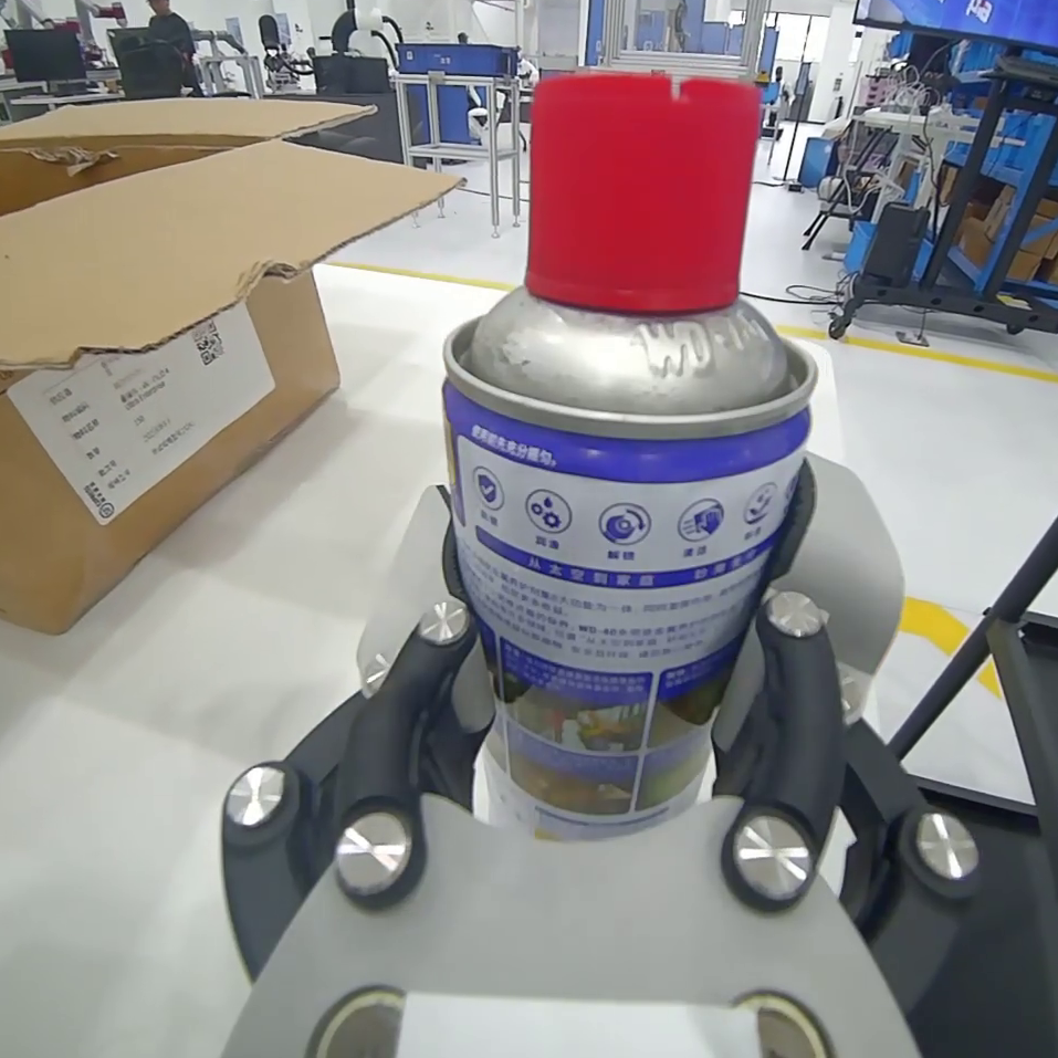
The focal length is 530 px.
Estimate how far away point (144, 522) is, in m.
0.253
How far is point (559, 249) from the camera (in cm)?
7.2
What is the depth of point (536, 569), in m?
0.081
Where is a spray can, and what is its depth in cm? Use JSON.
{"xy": [627, 412], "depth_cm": 6.9}
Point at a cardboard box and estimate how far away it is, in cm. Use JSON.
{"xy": [115, 323], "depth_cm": 12.7}
